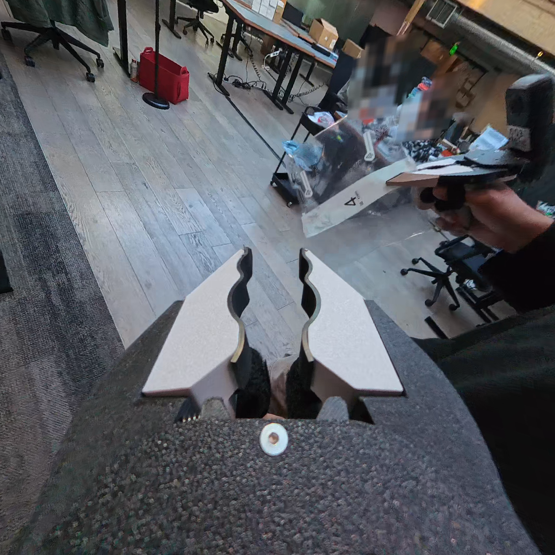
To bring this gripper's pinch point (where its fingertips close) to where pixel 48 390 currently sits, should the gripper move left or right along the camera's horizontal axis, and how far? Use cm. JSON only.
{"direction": "left", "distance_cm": 87.8}

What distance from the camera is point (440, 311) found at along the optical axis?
7.784ft

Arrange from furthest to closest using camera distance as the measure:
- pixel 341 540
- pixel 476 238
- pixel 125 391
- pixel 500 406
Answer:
pixel 476 238
pixel 500 406
pixel 125 391
pixel 341 540

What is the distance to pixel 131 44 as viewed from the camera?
115.21 inches

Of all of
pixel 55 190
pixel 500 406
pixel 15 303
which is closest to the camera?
pixel 500 406

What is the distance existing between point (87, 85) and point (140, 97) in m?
0.421

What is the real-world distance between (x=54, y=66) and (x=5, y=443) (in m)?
2.887

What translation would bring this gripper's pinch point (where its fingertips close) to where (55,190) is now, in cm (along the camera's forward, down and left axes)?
(121.6, -49.4, 130.7)

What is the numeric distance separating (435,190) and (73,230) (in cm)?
165.0

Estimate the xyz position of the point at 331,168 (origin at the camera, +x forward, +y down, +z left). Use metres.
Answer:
(0.329, -0.154, -0.076)

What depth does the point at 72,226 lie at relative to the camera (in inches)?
50.69

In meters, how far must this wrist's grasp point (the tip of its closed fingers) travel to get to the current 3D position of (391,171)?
0.283

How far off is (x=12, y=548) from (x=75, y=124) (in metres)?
2.330

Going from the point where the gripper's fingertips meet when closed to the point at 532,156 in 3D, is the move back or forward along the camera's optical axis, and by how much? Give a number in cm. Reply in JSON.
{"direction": "forward", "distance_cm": 14.1}

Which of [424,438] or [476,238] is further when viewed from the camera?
[476,238]

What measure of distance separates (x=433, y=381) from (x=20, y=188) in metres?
1.981

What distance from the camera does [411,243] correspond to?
3004 millimetres

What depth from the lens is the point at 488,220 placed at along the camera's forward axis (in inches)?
13.01

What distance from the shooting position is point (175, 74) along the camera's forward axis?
257.2 centimetres

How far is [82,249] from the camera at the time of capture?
124.0cm

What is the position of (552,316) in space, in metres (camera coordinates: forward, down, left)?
(0.237, 0.040, -0.280)

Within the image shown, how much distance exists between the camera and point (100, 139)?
1.762 m

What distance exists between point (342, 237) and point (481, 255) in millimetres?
1241

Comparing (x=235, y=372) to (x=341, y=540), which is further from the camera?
(x=235, y=372)

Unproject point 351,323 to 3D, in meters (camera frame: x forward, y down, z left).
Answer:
(0.085, 0.017, -0.027)

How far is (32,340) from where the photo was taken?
3.126 feet
